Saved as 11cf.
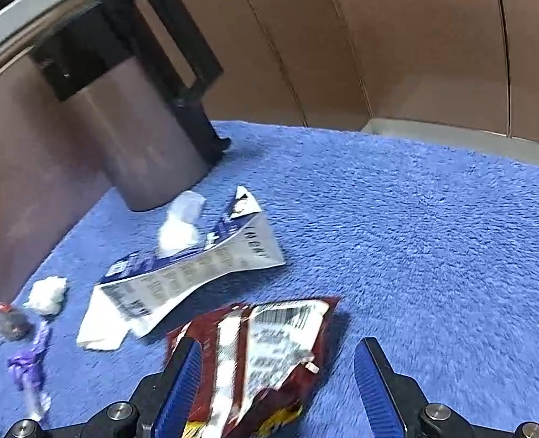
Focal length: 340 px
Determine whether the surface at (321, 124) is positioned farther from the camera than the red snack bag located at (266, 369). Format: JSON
{"estimate": true}
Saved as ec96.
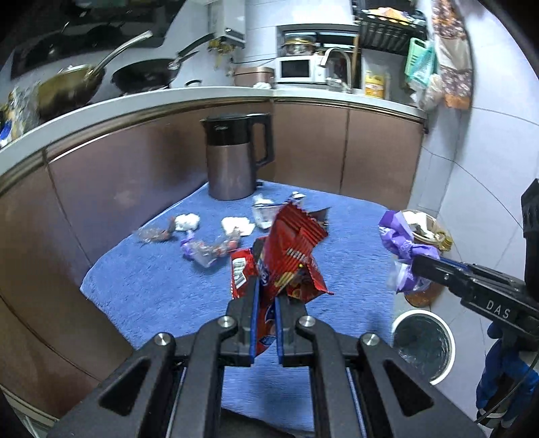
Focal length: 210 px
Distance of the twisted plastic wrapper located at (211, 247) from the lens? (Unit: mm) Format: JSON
{"estimate_mm": 349}
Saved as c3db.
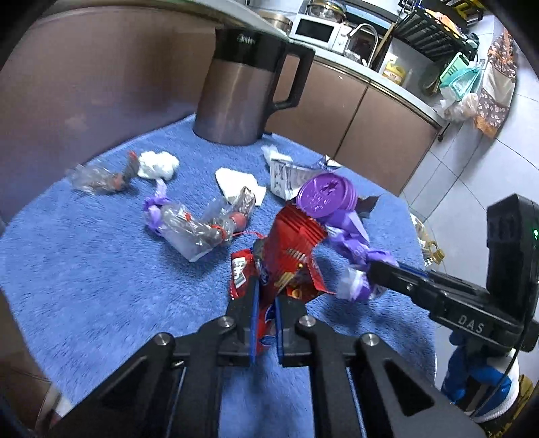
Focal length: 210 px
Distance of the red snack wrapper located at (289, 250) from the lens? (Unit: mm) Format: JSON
{"estimate_mm": 98}
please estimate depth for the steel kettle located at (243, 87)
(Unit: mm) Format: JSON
{"estimate_mm": 308}
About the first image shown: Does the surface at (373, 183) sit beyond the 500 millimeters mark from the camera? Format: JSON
{"estimate": false}
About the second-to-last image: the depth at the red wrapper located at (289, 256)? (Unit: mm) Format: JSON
{"estimate_mm": 97}
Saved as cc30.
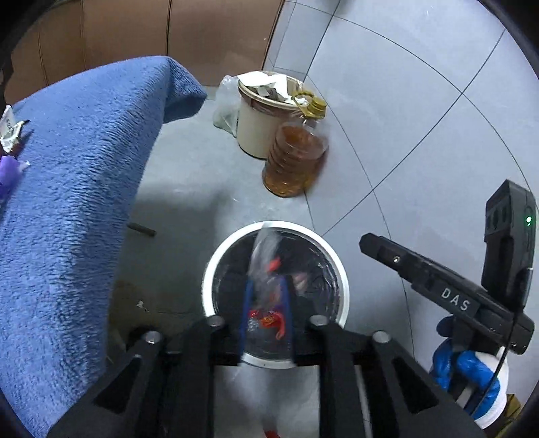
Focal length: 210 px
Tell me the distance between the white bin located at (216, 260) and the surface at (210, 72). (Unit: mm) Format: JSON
{"estimate_mm": 898}
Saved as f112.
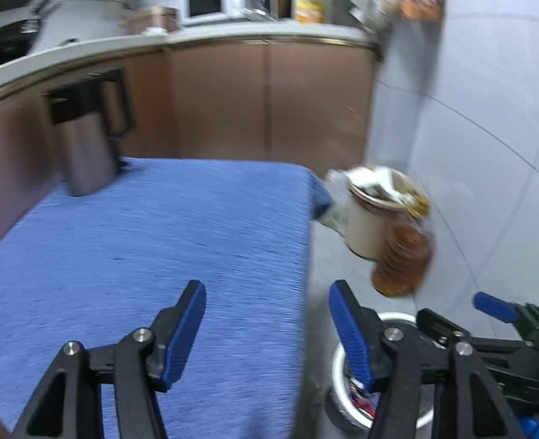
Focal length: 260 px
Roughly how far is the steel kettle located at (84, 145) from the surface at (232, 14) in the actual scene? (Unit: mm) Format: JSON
{"estimate_mm": 1300}
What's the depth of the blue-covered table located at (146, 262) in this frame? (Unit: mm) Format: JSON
{"estimate_mm": 301}
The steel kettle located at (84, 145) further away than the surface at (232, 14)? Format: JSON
{"estimate": false}
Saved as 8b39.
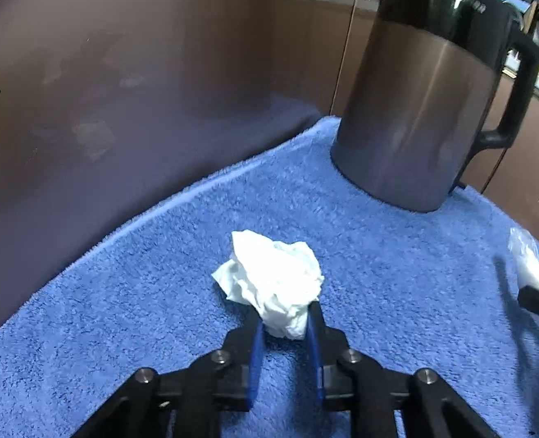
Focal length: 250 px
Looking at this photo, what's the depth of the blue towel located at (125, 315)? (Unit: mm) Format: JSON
{"estimate_mm": 120}
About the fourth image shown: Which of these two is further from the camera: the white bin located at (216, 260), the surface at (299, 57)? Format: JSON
{"estimate": "surface at (299, 57)"}
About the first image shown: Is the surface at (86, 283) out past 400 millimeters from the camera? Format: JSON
{"estimate": false}
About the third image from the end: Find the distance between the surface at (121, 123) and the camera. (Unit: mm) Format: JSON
{"estimate_mm": 139}
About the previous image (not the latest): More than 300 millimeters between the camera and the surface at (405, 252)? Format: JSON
{"estimate": true}
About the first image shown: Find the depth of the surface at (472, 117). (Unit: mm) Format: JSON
{"estimate_mm": 797}
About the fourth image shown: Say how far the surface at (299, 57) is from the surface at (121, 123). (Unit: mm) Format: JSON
{"estimate_mm": 758}
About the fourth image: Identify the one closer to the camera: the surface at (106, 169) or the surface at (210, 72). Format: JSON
{"estimate": "surface at (106, 169)"}
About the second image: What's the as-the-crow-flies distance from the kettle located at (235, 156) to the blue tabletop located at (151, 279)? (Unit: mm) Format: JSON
{"estimate_mm": 375}
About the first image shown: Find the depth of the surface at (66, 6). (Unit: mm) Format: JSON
{"estimate_mm": 375}
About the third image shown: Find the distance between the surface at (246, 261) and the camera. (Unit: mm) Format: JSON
{"estimate_mm": 127}
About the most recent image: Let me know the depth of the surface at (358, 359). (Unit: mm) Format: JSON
{"estimate_mm": 71}
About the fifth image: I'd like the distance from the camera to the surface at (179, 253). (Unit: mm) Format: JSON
{"estimate_mm": 314}
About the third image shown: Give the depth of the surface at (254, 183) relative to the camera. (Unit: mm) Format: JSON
{"estimate_mm": 294}
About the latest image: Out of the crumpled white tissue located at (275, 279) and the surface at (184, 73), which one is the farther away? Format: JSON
{"estimate": "surface at (184, 73)"}
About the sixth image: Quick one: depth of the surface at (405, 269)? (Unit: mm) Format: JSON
{"estimate_mm": 162}
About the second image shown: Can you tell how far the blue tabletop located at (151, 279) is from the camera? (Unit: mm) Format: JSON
{"estimate_mm": 340}
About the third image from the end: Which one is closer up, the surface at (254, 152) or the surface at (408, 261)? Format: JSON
{"estimate": "surface at (408, 261)"}
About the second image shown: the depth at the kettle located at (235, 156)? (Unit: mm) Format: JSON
{"estimate_mm": 535}
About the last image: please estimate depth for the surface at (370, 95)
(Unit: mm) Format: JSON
{"estimate_mm": 196}
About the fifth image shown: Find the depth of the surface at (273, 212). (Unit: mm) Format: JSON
{"estimate_mm": 381}
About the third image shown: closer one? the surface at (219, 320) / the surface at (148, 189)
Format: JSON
{"estimate": "surface at (219, 320)"}
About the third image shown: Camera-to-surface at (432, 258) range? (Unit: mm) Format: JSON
{"estimate_mm": 603}
